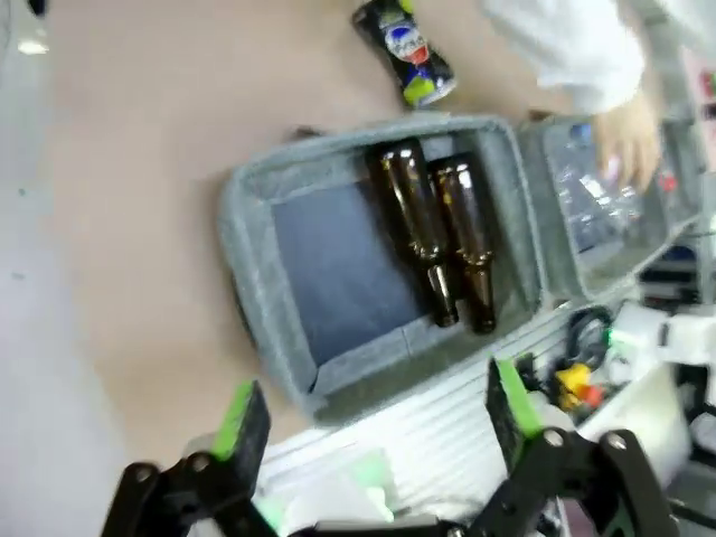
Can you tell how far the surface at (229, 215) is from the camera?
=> 27.4 centimeters
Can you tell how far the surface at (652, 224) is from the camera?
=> 53.7 centimeters
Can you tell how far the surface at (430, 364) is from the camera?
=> 38.4 centimeters
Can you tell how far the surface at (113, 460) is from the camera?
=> 30.3 centimeters
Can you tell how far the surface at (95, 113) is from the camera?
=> 27.7 centimeters
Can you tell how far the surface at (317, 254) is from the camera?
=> 37.5 centimeters
